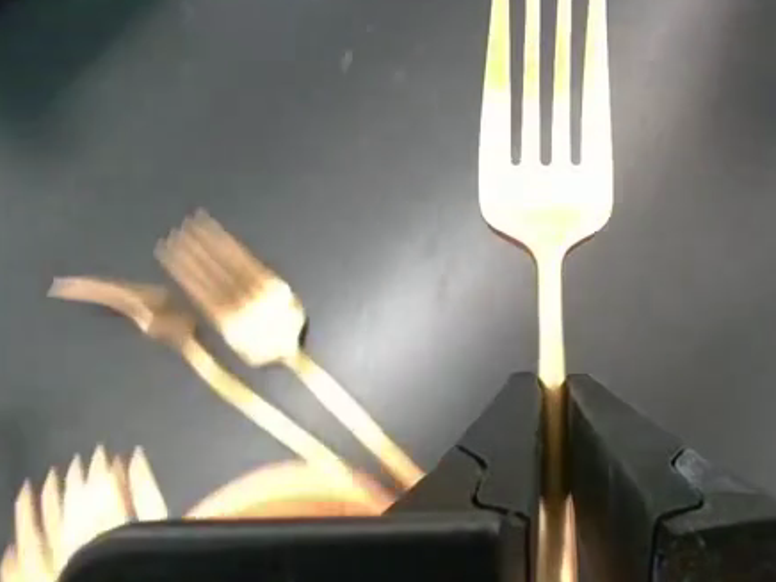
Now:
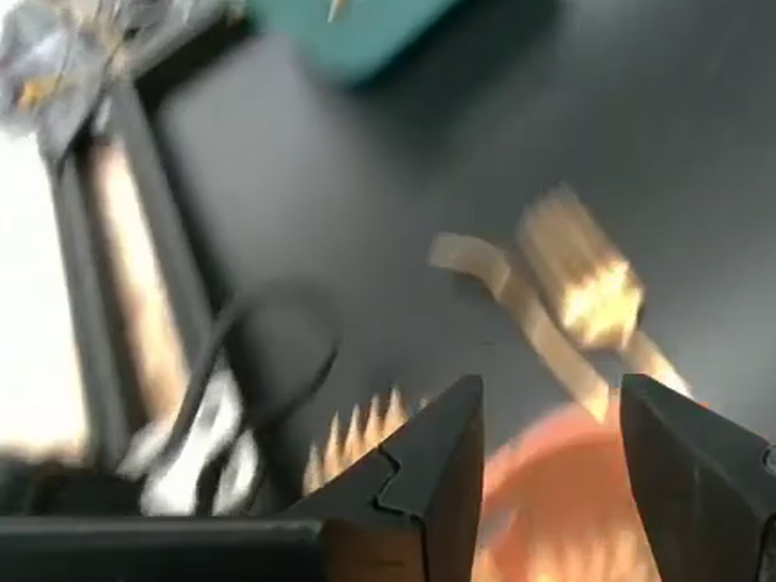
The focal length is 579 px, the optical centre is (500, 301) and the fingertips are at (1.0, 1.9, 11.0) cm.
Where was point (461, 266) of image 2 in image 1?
[93, 297]
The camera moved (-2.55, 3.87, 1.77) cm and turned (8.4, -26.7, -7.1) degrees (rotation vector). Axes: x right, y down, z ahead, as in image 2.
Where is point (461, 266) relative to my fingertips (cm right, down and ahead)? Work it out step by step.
Same point in image 1: (93, 297)
Lens distortion: small
With the camera's turn undone = (93, 297) rotated by (-8.4, 26.7, 7.1) degrees = (411, 350)
Shift in y = 350 - 266 = 84 px
Pixels from centre = 350 - 301 = 49 px
Depth = (focal length * move down - pixels from centre * move ahead) / shift = (579 * 3.87 - 49 * 1.77) / 84 = (2240.73 - 86.73) / 84 = 2154 / 84 = 25.6 cm
Right of the camera = (x - centre x) * depth / focal length = (461 - 500) * 25.6 / 579 = -1.7 cm
Down from the camera = (y - centre y) * depth / focal length = (266 - 301) * 25.6 / 579 = -1.5 cm
Offset = (right, down, depth) - fingertips = (-1.7, -1.5, 25.6) - (1.0, 1.9, 11.0) = (-2.7, -3.4, 14.6) cm
Would closing now pinch that exact spot? no
